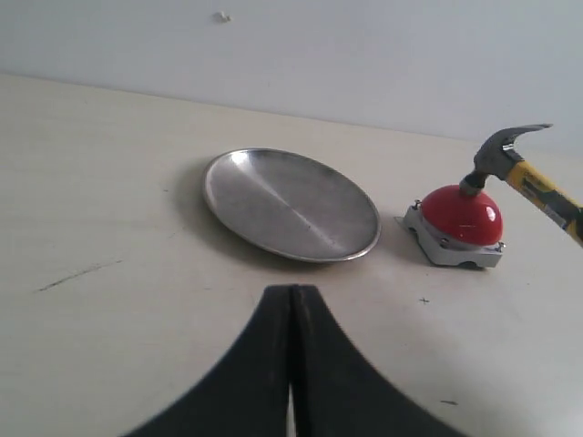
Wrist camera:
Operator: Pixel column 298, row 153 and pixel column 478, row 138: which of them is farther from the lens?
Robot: Pixel column 478, row 138.
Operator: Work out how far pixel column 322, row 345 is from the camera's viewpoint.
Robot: 8.5 cm.
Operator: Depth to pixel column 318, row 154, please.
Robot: 64.2 cm.
